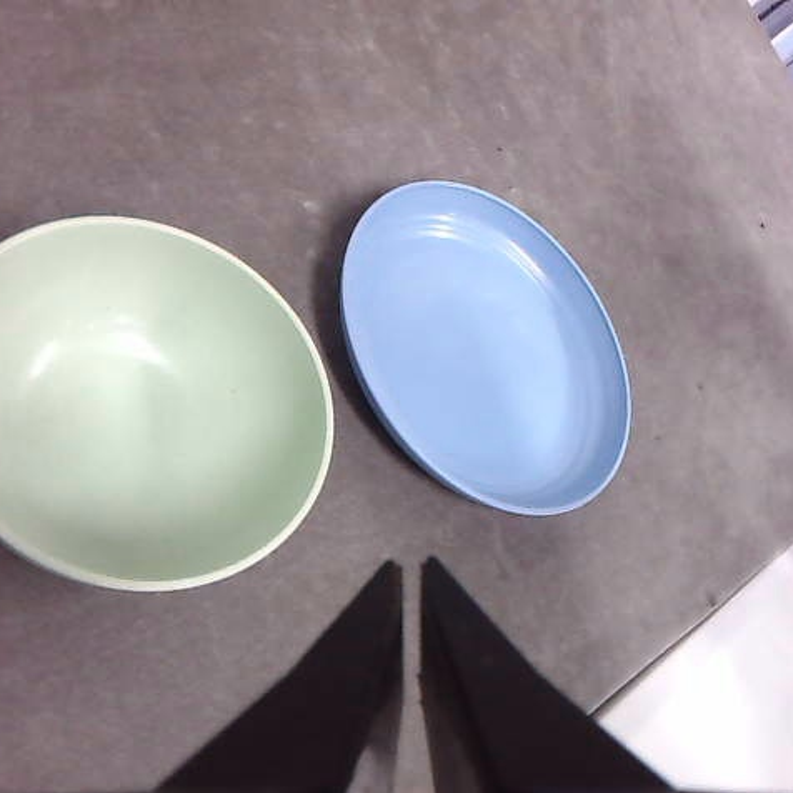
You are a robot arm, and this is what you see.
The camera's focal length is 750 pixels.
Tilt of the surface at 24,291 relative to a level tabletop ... 67 degrees
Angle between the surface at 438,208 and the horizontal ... 47 degrees
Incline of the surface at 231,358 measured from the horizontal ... 48 degrees
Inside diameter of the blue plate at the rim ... 19 cm
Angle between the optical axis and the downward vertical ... 41 degrees
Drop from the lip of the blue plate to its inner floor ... 2 cm
